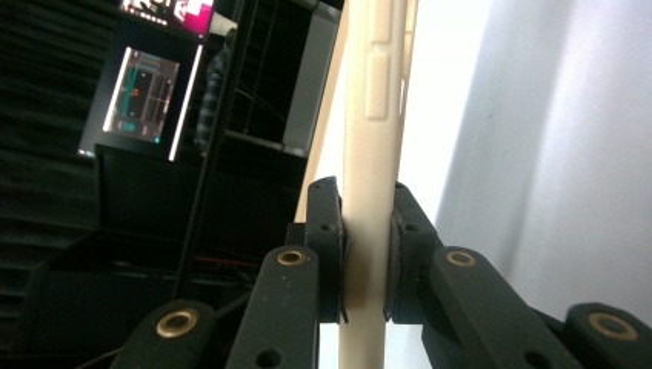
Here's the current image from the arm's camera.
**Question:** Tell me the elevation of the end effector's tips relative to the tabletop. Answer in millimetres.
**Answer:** 97

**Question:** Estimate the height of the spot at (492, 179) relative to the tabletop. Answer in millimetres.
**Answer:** 0

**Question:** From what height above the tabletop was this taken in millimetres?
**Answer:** 150

